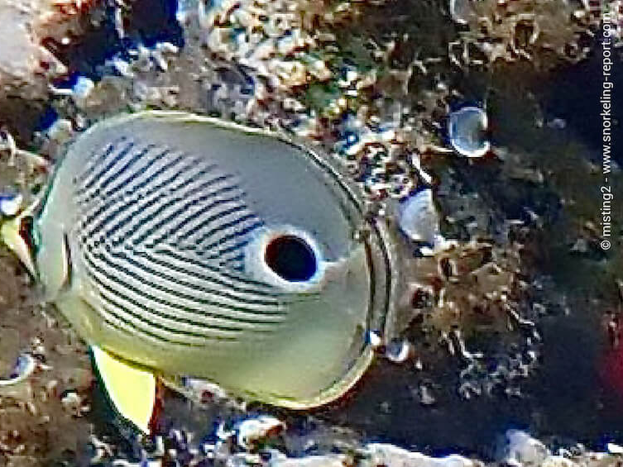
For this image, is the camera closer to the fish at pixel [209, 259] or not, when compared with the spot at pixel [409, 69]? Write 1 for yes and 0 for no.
1
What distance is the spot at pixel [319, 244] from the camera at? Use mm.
446 mm.
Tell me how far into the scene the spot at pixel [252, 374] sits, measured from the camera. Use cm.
46.0 cm.
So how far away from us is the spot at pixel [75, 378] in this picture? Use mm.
560 mm.
